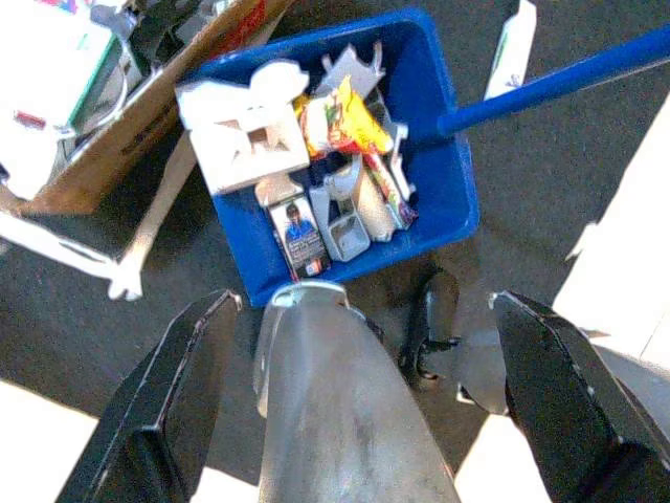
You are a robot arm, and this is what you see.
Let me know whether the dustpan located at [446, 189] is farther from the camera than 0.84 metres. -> No
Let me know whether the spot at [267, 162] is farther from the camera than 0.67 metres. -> No
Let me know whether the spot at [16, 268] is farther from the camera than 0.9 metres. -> No
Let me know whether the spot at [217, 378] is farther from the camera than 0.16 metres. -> No
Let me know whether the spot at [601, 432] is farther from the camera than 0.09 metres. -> No
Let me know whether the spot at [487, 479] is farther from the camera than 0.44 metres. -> Yes
